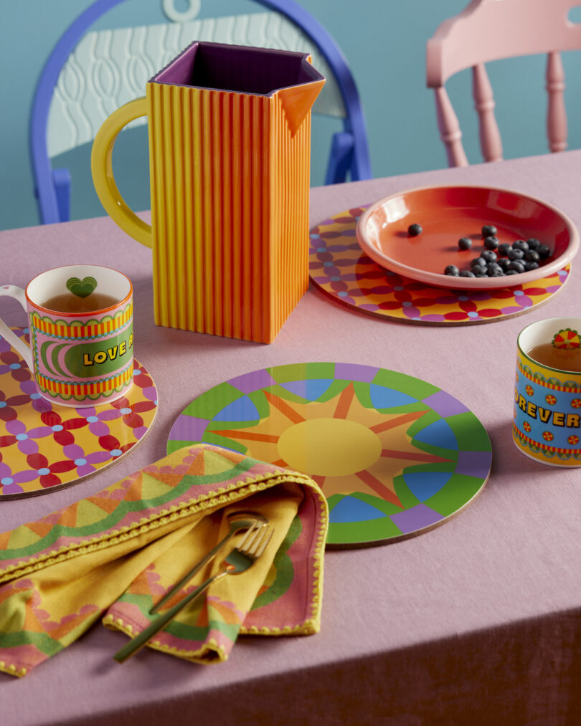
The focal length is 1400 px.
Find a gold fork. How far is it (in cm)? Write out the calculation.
Position in the image: (228, 567)
Edges: (116, 660), (272, 529)
Size in pixels = √((272 − 116)² + (660 − 529)²) = 204 px
Real size ≈ 14.8 cm
Distance = focal length × real size ÷ size in pixels = 1400 × 14.8 ÷ 204 = 101.6 cm
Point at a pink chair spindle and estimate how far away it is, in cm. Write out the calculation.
Position in the image: (556, 104)
Edges: (554, 52), (558, 150)
Size in pixels = √((558 − 554)² + (150 − 52)²) = 98 px
Real size ≈ 14.2 cm
Distance = focal length × real size ÷ size in pixels = 1400 × 14.2 ÷ 98 = 202.9 cm
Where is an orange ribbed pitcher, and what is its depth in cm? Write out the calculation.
Position in the image: (221, 185)
Edges: (221, 334), (224, 44)
Size in pixels = √((224 − 221)² + (334 − 44)²) = 290 px
Real size ≈ 25.9 cm
Distance = focal length × real size ÷ size in pixels = 1400 × 25.9 ÷ 290 = 125.0 cm
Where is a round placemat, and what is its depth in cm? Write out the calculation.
Position in the image: (352, 443)
Edges: (195, 400), (485, 481)
Size in pixels = √((485 − 195)² + (481 − 400)²) = 301 px
Real size ≈ 24.7 cm
Distance = focal length × real size ÷ size in pixels = 1400 × 24.7 ÷ 301 = 114.9 cm
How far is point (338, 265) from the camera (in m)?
1.42
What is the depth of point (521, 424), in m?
1.14
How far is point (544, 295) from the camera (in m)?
1.35
